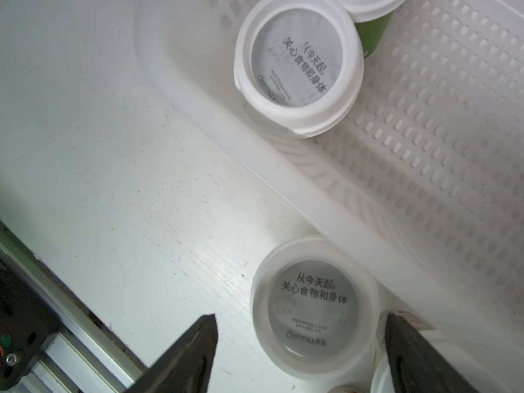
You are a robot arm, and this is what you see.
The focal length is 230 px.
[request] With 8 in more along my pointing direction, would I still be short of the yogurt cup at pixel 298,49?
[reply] No.
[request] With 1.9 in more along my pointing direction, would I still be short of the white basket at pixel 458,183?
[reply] Yes.
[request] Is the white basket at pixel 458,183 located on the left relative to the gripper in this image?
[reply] No.
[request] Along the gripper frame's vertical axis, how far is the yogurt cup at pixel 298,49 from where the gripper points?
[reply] Up: 4.0 in.
